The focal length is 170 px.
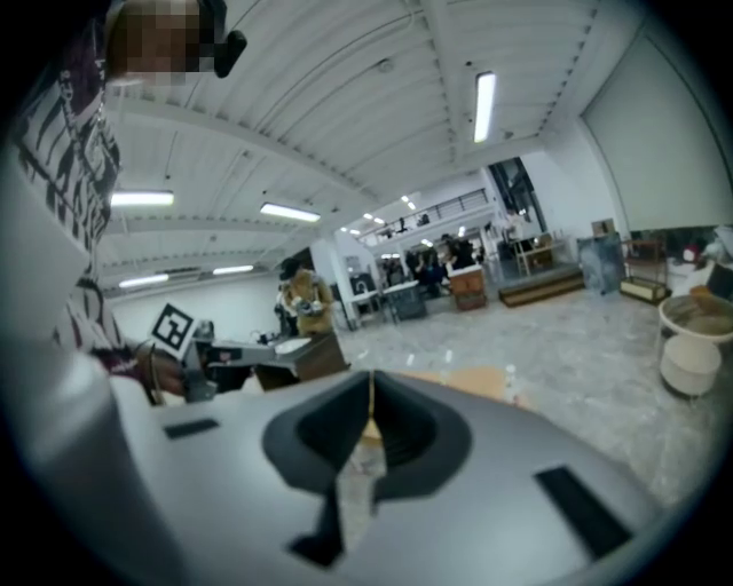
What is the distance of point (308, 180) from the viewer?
2377 mm

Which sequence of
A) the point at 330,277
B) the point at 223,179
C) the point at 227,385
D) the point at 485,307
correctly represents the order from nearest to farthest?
the point at 227,385, the point at 223,179, the point at 485,307, the point at 330,277

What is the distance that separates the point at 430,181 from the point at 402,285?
88.88 inches

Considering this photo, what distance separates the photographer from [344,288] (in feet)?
14.565

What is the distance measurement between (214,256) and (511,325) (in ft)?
20.429

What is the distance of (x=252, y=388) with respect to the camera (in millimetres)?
1936

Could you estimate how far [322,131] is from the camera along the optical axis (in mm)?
1528

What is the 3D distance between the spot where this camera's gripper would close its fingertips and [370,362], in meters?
2.420

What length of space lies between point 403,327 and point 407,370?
5.081ft

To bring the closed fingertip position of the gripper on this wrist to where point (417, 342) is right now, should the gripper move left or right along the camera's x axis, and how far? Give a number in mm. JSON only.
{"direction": "right", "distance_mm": 707}

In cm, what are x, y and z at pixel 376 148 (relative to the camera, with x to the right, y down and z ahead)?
(7.9, -202.5, 208.3)

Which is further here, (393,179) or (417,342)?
(393,179)

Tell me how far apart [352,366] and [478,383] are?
1.927 metres

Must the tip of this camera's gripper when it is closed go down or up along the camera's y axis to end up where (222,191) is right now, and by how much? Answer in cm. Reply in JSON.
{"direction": "up", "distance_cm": 141.4}

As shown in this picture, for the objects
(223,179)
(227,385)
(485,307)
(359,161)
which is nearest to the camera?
(227,385)

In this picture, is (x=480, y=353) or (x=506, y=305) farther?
(x=506, y=305)

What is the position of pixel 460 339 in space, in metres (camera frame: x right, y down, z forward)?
(1.206, 0.685, 2.099)

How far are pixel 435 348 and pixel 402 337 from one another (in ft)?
2.814

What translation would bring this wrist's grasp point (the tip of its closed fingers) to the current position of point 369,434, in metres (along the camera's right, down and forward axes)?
(0.001, 0.592, 0.518)

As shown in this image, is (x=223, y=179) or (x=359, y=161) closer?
(x=223, y=179)

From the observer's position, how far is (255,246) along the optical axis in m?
4.181

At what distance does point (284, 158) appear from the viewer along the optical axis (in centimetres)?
154.2

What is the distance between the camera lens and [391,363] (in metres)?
2.110

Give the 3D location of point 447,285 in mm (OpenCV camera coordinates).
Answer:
(1687, -59, 3610)

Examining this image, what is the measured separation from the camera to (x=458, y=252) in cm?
351.2

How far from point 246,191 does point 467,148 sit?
378.9 cm

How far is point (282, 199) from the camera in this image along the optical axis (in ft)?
8.660
